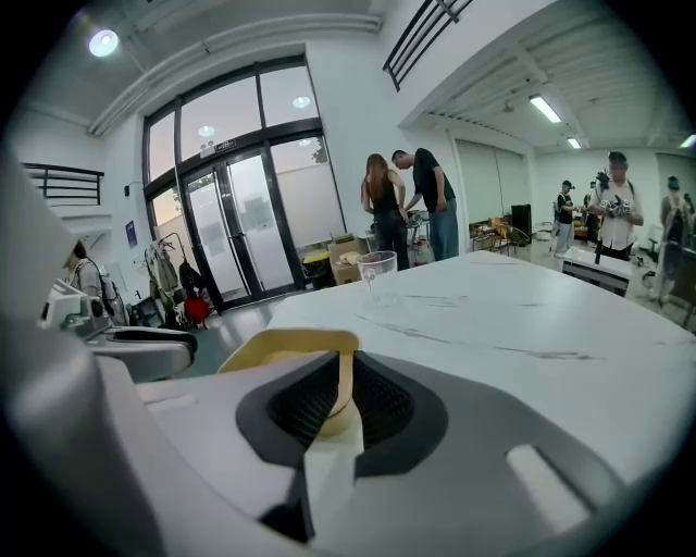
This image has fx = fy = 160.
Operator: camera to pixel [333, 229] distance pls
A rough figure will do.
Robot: about 277 cm
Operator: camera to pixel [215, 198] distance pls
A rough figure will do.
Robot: about 222 cm
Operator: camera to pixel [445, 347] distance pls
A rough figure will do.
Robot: about 20 cm
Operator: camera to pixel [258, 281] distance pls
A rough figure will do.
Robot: about 270 cm
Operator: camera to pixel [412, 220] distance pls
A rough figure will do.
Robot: about 199 cm
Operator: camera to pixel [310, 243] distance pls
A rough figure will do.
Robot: about 275 cm
